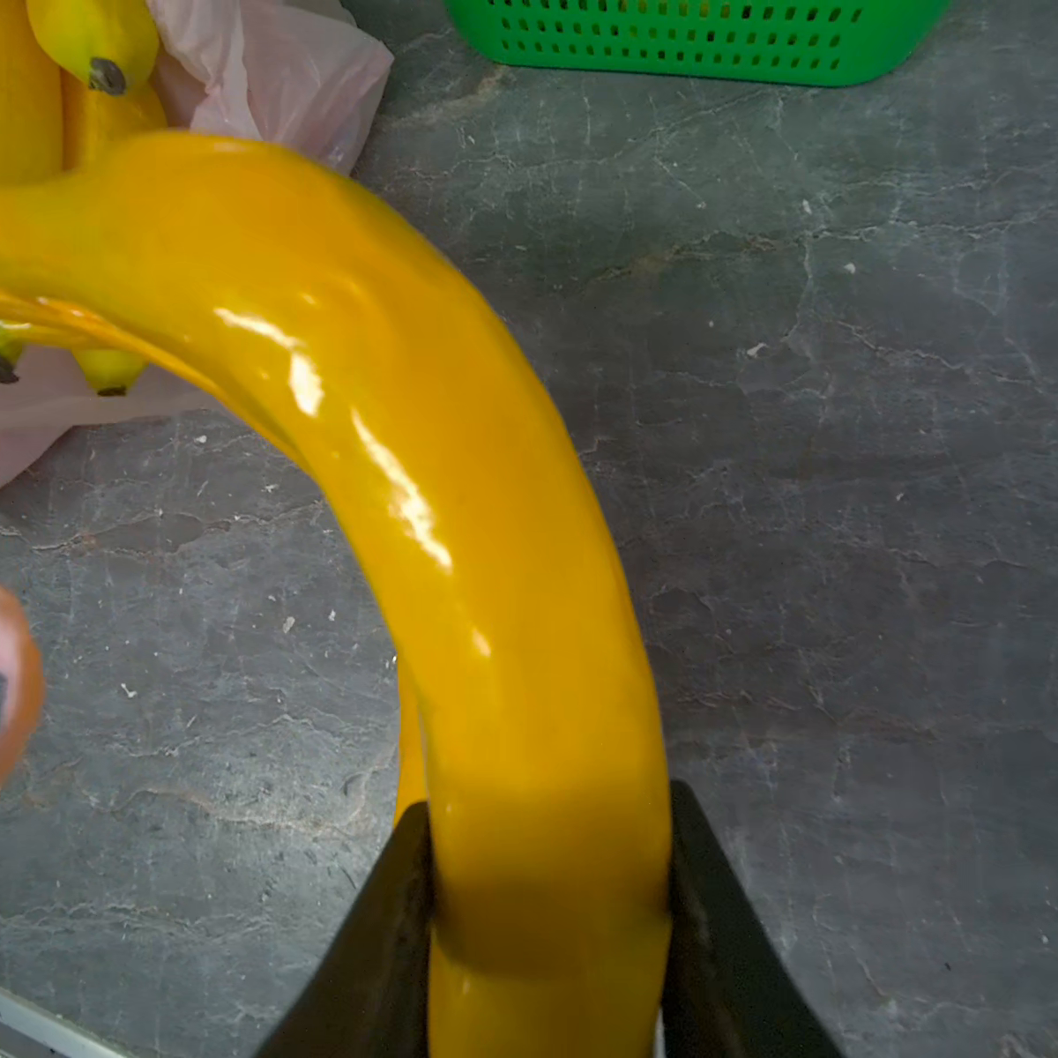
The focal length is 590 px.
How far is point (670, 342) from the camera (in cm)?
24.1
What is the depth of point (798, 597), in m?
0.219
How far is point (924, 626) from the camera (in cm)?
21.1
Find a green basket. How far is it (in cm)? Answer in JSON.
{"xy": [800, 41], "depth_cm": 22.2}
